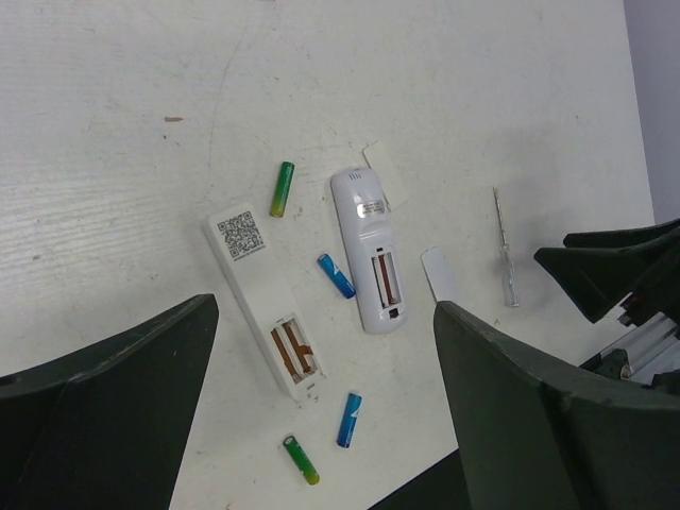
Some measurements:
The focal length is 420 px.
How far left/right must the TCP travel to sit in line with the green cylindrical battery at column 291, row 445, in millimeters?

Taken left-right from the claw, the green cylindrical battery at column 291, row 445 is located 31 mm to the left.

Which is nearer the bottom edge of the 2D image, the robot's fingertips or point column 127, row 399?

Point column 127, row 399 is nearer the bottom of the 2D image than the robot's fingertips.

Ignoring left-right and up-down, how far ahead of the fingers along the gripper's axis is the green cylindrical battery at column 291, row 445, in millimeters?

The axial distance from the jaws to the green cylindrical battery at column 291, row 445 is 10 mm.

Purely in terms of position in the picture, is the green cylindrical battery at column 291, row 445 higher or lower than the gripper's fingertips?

In the picture, the green cylindrical battery at column 291, row 445 appears lower than the gripper's fingertips.

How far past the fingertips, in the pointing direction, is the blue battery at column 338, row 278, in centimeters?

Looking down the gripper's axis, the fingertips are behind the blue battery at column 338, row 278 by 12.6 cm.

